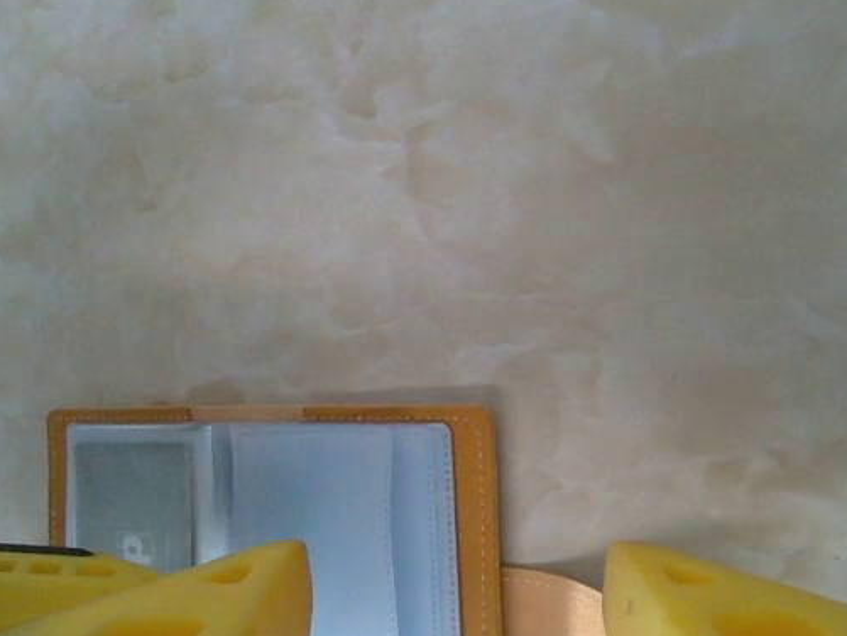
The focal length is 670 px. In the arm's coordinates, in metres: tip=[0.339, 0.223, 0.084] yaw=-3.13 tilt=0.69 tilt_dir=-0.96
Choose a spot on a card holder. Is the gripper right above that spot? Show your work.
Card holder: pixel (171, 494)
Where the gripper would land: (586, 497)
Gap right in the picture ≈ -0.123 m
Gap up in the picture ≈ -0.006 m
Picture right, in the arm's axes = (cos(yaw), sin(yaw)) = (cos(-3.13), sin(-3.13)) = (-1.000, -0.012)
Picture up, in the arm's axes = (-sin(yaw), cos(yaw)) = (0.012, -1.000)
Move = gap right × picture right + gap up × picture up = -0.123 × (-1.000, -0.012) + (-0.006) × (0.012, -1.000) = (0.123, 0.007) m
Target = tip + move = (0.339, 0.223) + (0.123, 0.007) = (0.462, 0.230) m
Length of the move = √(0.123² + 0.007²) = 0.123 m
Lined up (within 0.02 m)? 0.123 ≥ 0.02, so no
